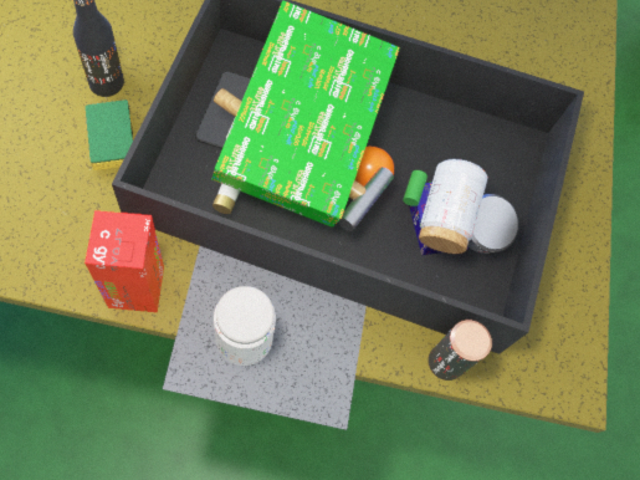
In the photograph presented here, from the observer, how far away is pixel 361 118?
1.11 metres

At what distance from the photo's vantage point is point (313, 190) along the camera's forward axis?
107.0 centimetres

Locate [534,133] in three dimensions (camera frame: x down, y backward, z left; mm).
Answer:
(-176, -1284, -353)

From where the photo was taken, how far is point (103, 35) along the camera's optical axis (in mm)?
1103

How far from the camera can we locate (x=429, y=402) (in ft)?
6.71

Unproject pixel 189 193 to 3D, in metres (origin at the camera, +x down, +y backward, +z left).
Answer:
(-0.073, -1.179, 0.206)

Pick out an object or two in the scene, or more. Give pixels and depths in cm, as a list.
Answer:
- box [126,260]: 92.9 cm
- jar [244,325]: 98.1 cm
- can [493,225]: 112.7 cm

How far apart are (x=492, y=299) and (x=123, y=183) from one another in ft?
1.88

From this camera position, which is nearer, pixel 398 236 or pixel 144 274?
pixel 144 274

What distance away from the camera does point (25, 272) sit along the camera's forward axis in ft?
3.63

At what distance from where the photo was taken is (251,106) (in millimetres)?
1078

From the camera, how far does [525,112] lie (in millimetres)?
1256

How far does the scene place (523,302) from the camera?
41.93 inches

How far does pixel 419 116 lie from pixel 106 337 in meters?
1.15

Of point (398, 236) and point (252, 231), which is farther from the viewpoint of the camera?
point (398, 236)

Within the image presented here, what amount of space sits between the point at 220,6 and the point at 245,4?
51 millimetres

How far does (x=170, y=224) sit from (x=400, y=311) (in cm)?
36.0

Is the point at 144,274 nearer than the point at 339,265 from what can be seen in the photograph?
Yes
